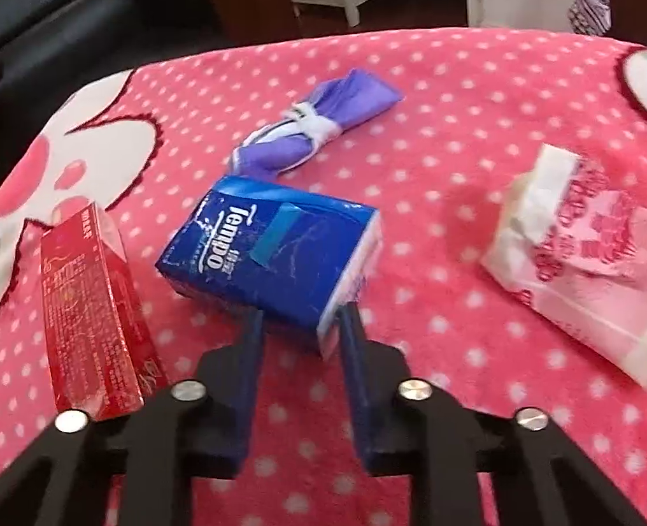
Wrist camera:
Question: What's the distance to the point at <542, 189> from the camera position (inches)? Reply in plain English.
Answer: It's about 4.4 inches away.

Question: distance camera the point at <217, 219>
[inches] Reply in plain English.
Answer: Looks like 5.8 inches.

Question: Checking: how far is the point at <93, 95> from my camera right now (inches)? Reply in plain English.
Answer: Roughly 11.5 inches.

